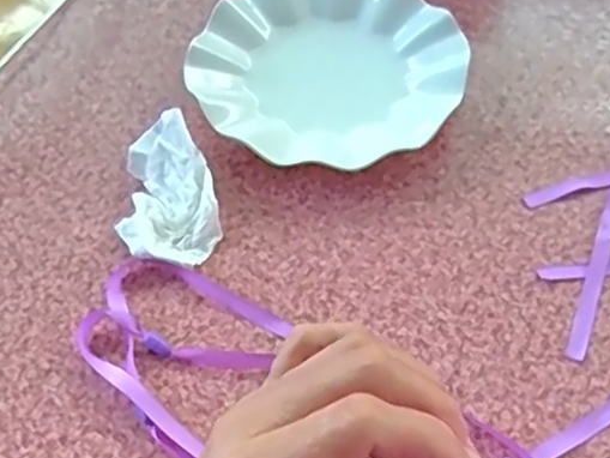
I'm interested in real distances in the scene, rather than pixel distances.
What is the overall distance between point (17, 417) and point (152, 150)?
173 mm

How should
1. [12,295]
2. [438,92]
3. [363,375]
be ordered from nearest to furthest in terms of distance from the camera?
[363,375]
[12,295]
[438,92]

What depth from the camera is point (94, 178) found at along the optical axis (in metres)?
0.47

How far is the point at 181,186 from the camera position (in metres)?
0.45

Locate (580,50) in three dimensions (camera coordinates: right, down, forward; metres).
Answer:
(0.203, -0.131, 0.524)

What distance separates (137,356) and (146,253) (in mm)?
62

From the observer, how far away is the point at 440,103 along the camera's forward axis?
0.47 m

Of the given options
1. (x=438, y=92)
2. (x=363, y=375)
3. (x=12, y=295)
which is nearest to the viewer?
(x=363, y=375)

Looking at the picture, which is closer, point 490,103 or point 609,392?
point 609,392

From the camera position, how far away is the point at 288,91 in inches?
19.88

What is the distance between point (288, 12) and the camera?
52.7cm

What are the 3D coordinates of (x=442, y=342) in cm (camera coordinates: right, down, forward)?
(7.7, 6.4, 40.2)

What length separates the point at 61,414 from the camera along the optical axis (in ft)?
1.27

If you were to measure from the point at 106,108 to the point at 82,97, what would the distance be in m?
0.02

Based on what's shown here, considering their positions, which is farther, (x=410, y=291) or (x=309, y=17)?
(x=309, y=17)

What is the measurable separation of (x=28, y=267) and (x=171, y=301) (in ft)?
0.30

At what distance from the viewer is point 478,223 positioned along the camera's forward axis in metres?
0.44

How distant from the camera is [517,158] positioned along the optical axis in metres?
0.47

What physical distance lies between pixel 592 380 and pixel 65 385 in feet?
0.94

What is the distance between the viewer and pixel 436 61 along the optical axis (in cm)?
49.3

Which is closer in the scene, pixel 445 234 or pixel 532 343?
pixel 532 343

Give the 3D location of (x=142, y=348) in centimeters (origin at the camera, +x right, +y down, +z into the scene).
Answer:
(-9.0, 6.6, 40.3)

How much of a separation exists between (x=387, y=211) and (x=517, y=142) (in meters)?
0.10
